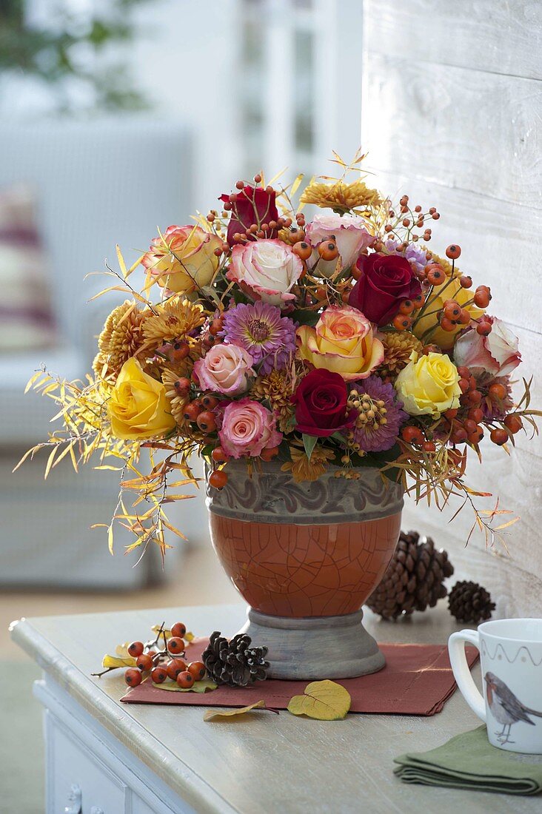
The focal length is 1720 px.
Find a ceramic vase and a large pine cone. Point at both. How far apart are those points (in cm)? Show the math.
Ceramic vase: at (306, 562), depth ~ 144.7 cm
Large pine cone: at (412, 578), depth ~ 167.3 cm
Gap across the image ~ 11.3 cm
Depth gap = 167.3 - 144.7 = 22.6 cm
Total distance = sqrt(gap across the image**2 + depth gap**2) = sqrt(11.3**2 + 22.6**2) = 25.3 cm
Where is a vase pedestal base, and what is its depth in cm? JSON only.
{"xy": [315, 645], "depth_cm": 147.3}
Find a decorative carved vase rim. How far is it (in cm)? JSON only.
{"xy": [303, 496], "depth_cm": 143.8}
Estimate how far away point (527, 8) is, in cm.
155.2
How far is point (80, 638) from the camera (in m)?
1.600
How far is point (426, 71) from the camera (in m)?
1.741
